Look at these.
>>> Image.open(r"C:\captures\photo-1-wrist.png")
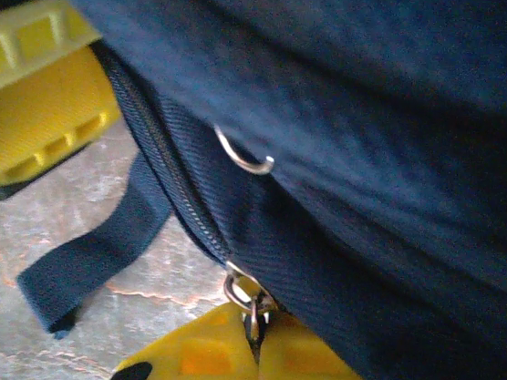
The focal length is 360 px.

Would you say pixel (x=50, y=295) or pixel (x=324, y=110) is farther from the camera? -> pixel (x=50, y=295)
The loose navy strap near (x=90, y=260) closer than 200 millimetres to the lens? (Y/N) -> Y
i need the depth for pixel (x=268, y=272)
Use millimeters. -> 74 millimetres
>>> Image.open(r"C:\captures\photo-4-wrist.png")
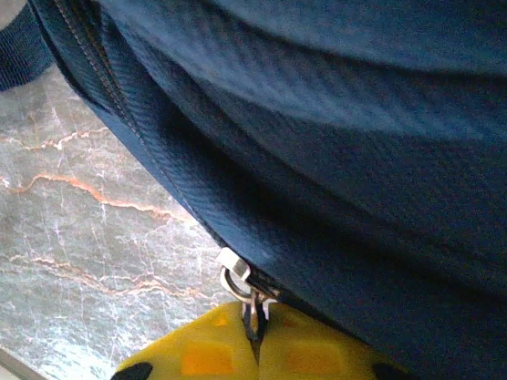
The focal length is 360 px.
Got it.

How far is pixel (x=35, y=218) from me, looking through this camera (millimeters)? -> 165 millimetres
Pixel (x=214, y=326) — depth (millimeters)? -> 78 millimetres
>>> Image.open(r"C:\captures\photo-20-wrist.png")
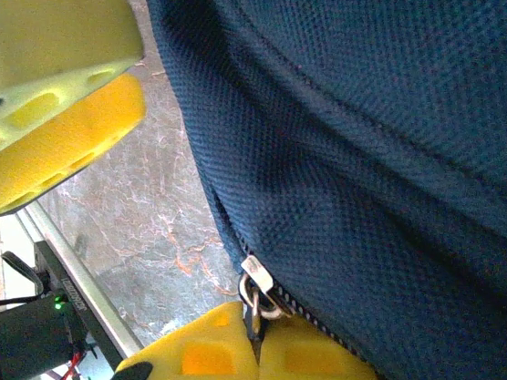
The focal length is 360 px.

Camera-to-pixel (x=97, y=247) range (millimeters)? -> 274 millimetres
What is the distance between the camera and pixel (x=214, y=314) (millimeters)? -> 84 millimetres
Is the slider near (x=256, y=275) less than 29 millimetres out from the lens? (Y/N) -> N
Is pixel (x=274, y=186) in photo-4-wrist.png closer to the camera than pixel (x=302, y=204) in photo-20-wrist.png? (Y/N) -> N
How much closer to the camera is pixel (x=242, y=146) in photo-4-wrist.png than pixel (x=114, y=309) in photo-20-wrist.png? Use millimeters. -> 182 millimetres
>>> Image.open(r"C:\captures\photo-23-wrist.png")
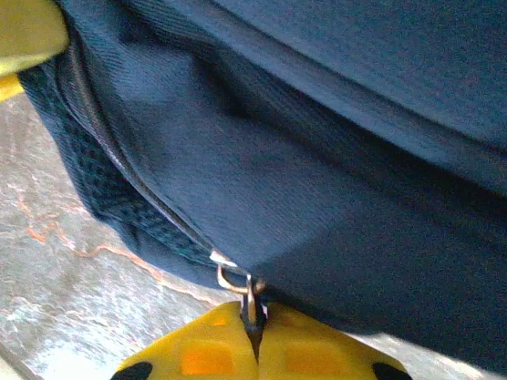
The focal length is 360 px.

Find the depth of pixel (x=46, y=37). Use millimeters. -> 103 millimetres
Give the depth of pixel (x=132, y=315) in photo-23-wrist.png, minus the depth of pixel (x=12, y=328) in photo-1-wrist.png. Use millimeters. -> -30 millimetres
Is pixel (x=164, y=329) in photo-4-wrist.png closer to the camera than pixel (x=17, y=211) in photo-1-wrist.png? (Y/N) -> Y
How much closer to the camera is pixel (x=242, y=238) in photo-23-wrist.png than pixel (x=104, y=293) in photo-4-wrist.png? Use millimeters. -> 78 millimetres
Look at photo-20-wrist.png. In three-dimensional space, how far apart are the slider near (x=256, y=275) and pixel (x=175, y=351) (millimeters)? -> 21 millimetres
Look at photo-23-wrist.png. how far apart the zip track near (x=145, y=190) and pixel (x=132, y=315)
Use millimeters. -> 95 millimetres
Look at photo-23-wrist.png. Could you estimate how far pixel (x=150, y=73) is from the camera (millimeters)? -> 91 millimetres
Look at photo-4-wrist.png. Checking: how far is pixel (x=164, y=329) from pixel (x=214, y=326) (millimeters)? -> 85 millimetres
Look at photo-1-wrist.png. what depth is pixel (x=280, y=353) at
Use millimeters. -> 67 millimetres
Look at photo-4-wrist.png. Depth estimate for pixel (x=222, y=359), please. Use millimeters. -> 70 millimetres
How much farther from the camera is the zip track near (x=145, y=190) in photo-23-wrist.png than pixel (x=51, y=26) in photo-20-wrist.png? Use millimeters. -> 36 millimetres
